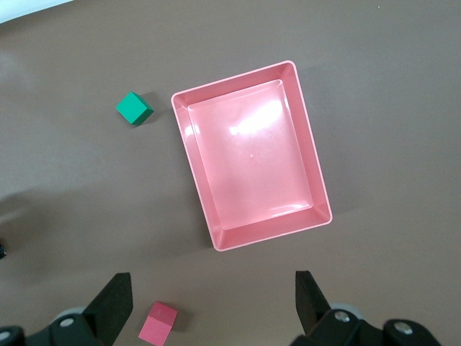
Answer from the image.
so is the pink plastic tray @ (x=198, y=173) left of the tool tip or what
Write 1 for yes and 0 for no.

1

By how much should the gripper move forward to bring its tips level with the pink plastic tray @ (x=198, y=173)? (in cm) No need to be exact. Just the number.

42

